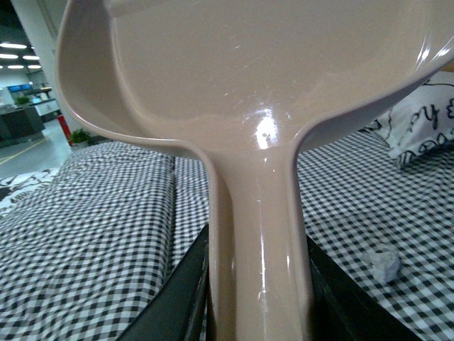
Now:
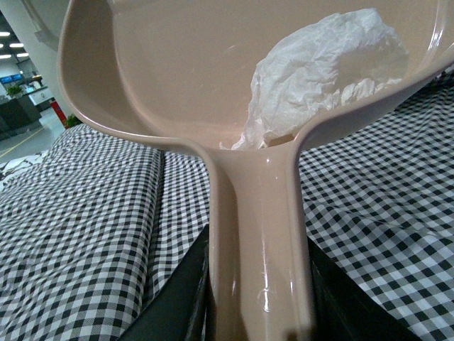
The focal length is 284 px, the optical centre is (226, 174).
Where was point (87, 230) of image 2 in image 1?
[106, 263]
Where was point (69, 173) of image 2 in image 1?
[84, 199]
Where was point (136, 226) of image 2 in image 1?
[154, 263]
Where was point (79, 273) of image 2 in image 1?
[101, 309]
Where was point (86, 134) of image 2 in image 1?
[98, 158]
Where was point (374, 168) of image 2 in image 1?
[382, 226]
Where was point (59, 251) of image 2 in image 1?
[79, 283]
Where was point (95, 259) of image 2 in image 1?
[116, 296]
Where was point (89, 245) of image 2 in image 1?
[109, 280]
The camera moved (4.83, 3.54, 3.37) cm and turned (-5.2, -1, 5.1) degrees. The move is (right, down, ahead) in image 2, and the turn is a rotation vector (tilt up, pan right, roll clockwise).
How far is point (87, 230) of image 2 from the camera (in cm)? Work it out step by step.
Same point in image 1: (106, 263)
Lens distortion: small
Corrected for the turn = (106, 263) rotated by (5.2, 1, -5.1) degrees = (122, 245)
Parallax in x = 122 - 87 = 35 px
Pixels from centre = 122 - 226 = -104 px
Depth = (focal length · move right - pixels from centre · move ahead) / parallax = (284 · 4.83 - (-104) · 3.37) / 35 = (1371.72 - (-350.48)) / 35 = 1722.2 / 35 = 49.2 cm
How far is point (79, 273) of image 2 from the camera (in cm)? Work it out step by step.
Same point in image 1: (101, 309)
Lens distortion: small
Corrected for the turn = (101, 309) rotated by (5.2, 1, -5.1) degrees = (122, 288)
Parallax in x = 122 - 79 = 43 px
Pixels from centre = 122 - 226 = -104 px
Depth = (focal length · move right - pixels from centre · move ahead) / parallax = (284 · 4.83 - (-104) · 3.37) / 43 = (1371.72 - (-350.48)) / 43 = 1722.2 / 43 = 40.1 cm
